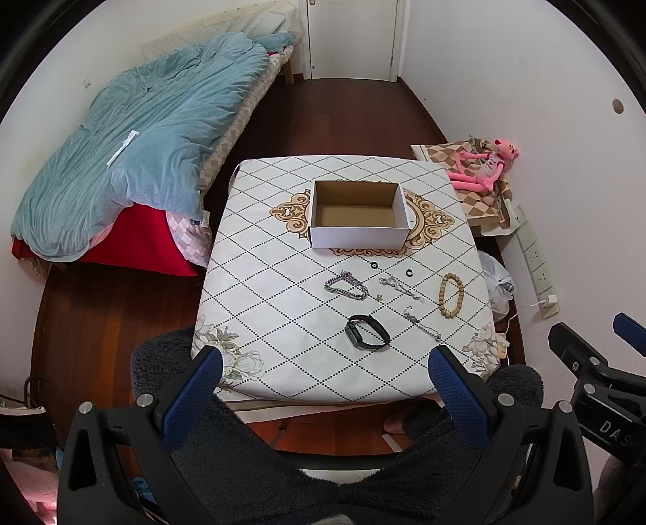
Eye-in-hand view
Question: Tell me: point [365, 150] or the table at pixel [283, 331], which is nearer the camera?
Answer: table at pixel [283, 331]

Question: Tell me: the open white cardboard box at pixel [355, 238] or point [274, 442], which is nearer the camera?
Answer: open white cardboard box at pixel [355, 238]

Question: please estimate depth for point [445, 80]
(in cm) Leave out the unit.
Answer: 106.3

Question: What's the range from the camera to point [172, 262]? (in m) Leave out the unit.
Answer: 0.670

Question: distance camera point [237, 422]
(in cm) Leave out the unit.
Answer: 33.3

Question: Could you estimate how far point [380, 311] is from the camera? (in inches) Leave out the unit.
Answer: 16.5

